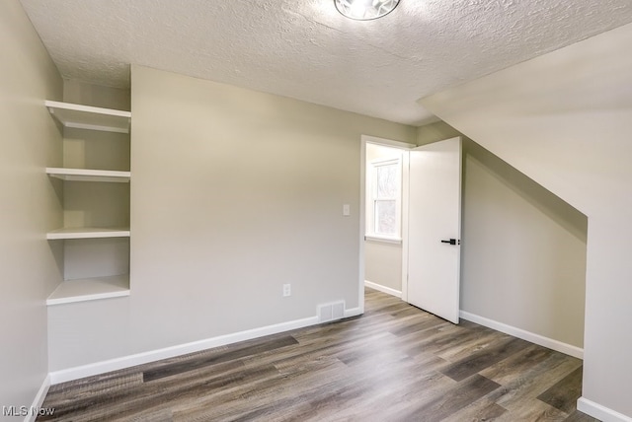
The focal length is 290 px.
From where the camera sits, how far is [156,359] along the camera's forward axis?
92.7 inches

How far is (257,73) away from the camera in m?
2.38

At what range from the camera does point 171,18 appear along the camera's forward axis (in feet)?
5.56

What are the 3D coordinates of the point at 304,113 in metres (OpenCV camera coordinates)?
(-0.12, -1.00, 3.01)

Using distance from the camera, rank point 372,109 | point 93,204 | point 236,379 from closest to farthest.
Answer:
point 236,379
point 93,204
point 372,109

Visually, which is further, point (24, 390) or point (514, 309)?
point (514, 309)

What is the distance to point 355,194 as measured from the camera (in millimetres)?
3355

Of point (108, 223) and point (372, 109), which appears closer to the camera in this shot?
point (108, 223)

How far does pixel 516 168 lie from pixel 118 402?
3.24 meters

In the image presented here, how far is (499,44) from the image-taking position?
1.91 meters

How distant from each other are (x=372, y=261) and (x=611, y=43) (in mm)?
3418

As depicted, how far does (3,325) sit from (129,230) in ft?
3.29

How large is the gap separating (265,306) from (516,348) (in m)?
2.34

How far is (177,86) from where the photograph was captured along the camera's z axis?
2.40 meters

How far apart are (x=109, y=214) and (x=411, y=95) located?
298 centimetres

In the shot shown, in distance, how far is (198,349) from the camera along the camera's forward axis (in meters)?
2.52

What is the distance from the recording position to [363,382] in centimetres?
211

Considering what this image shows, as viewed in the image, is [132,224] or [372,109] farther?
[372,109]

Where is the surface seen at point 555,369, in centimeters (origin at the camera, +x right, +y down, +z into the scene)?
(189, 125, 230)

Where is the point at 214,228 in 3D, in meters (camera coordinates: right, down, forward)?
(-0.90, 0.15, 2.58)

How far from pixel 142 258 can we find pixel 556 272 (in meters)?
3.53

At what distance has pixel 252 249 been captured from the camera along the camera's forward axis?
276 cm

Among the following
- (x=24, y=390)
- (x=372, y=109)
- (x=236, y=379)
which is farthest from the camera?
(x=372, y=109)
